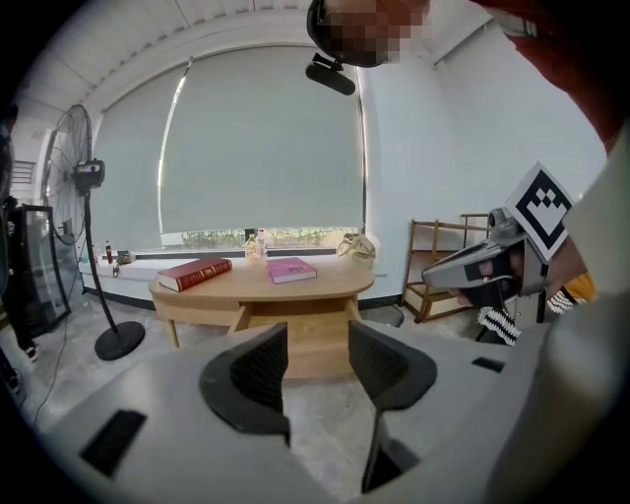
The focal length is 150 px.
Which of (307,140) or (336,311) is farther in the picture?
(307,140)

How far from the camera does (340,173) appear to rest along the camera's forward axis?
1.074 m

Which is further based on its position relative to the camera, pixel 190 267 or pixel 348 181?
pixel 348 181

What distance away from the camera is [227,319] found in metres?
0.448

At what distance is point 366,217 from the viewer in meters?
1.167

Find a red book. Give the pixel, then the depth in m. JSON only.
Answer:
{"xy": [194, 273], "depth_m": 0.465}

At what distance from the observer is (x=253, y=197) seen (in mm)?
1020

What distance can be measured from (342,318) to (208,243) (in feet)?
4.177

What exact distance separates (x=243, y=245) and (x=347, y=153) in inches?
45.32

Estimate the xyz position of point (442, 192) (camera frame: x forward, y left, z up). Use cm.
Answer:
(101.8, -109.5, 50.2)

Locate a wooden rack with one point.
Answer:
(433, 239)

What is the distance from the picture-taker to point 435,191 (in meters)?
1.004

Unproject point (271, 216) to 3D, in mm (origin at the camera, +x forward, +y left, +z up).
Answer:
(1073, 337, 255)

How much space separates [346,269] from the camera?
25.57 inches

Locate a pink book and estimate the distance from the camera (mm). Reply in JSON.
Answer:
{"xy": [292, 269], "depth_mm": 558}

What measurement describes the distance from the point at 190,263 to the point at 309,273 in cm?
55.6

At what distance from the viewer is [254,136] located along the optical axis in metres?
0.910

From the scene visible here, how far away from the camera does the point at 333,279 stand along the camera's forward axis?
1.789 feet

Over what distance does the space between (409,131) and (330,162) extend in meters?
0.687

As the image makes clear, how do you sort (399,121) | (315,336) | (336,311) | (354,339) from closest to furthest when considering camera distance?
(354,339), (315,336), (336,311), (399,121)

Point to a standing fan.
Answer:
(84, 177)
